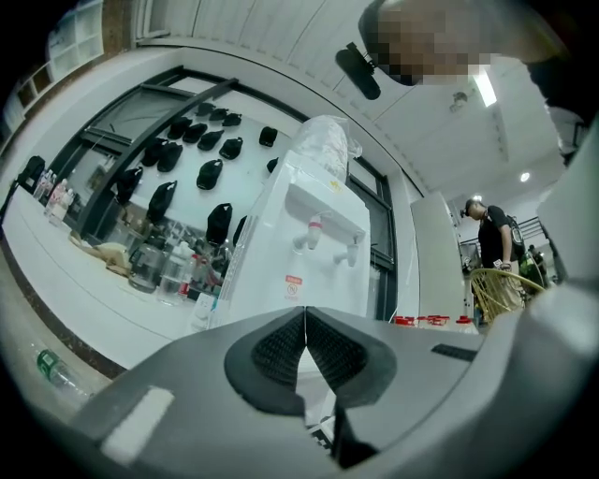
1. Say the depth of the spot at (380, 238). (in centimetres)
About 149 cm
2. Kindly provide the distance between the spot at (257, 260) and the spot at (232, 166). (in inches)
About 40 in
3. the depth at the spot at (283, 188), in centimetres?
About 24 cm
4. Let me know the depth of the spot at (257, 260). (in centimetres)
About 19 cm
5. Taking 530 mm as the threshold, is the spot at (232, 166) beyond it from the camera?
Yes
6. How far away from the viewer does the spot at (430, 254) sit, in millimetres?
About 1138 mm
